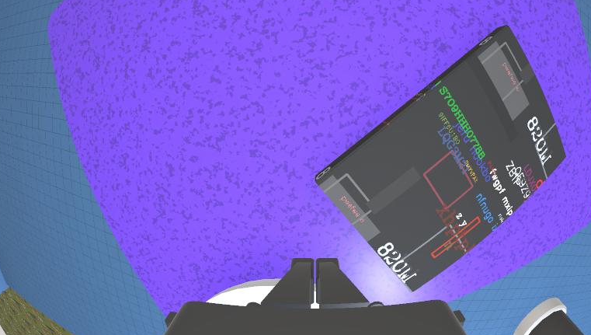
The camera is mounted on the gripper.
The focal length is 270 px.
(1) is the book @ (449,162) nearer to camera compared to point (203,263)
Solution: Yep.
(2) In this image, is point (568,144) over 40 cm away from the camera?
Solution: Nope.
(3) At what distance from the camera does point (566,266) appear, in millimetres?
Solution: It's 210 mm away.
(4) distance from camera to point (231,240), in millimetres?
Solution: 223 mm from the camera.
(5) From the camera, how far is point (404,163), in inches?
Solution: The depth is 7.1 in.
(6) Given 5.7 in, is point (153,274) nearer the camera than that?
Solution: Nope.
